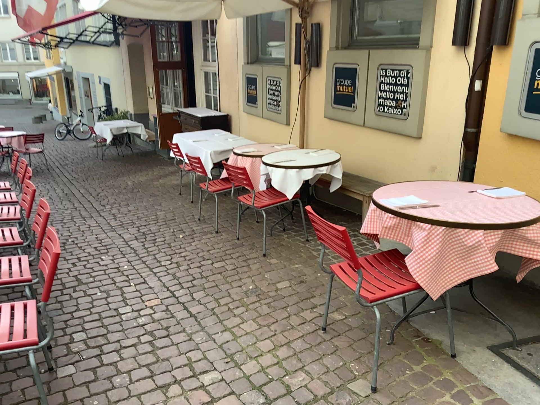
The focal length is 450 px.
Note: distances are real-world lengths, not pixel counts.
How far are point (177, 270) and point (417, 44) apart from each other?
264 cm

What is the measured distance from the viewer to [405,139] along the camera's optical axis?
12.9 feet

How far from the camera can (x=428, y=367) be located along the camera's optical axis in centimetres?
214

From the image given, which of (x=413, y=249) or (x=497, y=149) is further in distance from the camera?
(x=497, y=149)

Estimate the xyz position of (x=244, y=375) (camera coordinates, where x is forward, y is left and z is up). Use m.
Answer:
(2.19, 0.10, -0.84)

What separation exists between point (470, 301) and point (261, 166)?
1983 millimetres

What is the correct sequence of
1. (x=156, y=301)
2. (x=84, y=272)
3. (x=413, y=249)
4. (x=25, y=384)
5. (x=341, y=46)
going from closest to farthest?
(x=413, y=249) → (x=25, y=384) → (x=156, y=301) → (x=84, y=272) → (x=341, y=46)

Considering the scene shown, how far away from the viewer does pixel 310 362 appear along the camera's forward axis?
2252 millimetres

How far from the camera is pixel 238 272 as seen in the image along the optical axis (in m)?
3.43

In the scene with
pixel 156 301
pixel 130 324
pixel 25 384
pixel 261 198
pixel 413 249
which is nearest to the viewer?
pixel 413 249

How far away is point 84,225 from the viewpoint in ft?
15.6

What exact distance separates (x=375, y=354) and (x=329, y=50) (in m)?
3.54

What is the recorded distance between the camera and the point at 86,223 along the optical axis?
4844mm

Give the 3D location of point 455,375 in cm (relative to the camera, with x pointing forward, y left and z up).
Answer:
(206, -87, -79)

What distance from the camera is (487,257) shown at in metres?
1.95

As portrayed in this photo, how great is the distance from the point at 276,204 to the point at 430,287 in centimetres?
199

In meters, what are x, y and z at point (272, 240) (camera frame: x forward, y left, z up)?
(4.06, -0.06, -0.34)

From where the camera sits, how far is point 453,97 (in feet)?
11.2

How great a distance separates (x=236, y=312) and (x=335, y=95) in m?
2.84

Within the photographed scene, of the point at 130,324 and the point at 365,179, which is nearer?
the point at 130,324

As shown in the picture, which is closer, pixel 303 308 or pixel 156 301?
pixel 303 308

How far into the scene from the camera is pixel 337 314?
8.76 feet

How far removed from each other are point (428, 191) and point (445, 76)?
145 centimetres
